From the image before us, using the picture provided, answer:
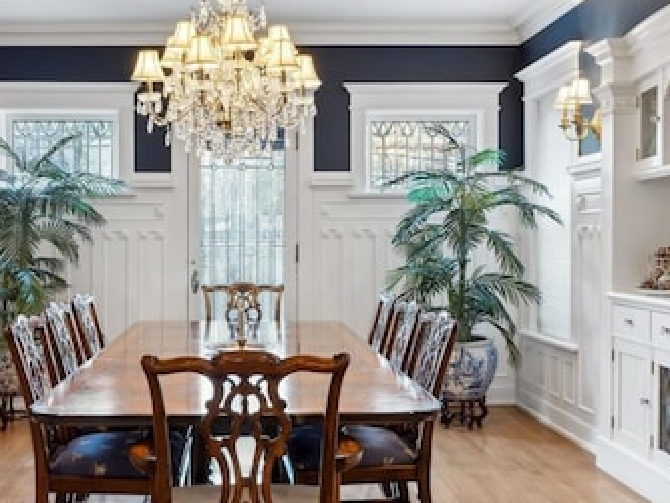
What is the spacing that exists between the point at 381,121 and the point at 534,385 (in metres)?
2.23

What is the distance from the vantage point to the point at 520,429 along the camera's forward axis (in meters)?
6.19

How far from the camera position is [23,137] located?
6856 mm

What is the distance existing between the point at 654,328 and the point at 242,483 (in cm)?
266

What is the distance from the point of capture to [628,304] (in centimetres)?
475

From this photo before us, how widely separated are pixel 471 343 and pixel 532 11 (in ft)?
7.56

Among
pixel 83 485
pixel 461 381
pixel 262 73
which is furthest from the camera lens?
pixel 461 381

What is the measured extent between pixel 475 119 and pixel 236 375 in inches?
198

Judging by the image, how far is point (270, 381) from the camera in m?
2.39

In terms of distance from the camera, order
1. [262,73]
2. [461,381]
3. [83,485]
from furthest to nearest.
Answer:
[461,381] → [262,73] → [83,485]

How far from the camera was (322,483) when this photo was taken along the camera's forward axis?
2.52 metres

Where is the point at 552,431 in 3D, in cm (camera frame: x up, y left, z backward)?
(-117, -141, -616)

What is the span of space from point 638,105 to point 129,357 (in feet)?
9.62

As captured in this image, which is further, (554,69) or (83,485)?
(554,69)

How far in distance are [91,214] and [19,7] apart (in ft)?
4.89

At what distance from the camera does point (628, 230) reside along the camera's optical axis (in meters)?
4.92

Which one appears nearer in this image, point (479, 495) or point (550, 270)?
point (479, 495)

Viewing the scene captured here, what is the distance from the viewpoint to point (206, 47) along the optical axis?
374cm

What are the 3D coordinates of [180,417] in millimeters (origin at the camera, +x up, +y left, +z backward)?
(-480, 449, -2648)

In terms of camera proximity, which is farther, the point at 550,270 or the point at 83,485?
the point at 550,270

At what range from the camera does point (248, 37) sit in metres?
3.86

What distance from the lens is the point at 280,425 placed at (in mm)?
2453

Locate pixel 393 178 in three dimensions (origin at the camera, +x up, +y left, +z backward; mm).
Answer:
(554, -434, -6996)
